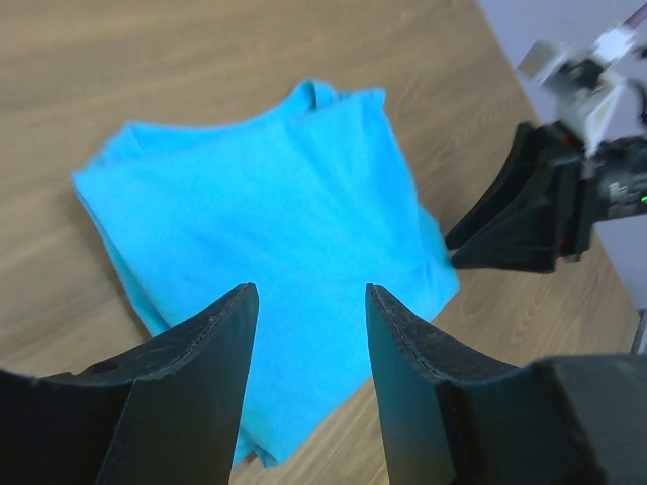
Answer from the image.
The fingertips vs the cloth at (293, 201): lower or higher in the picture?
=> lower
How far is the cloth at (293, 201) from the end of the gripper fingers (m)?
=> 0.148 metres
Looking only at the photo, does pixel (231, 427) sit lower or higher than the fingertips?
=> lower
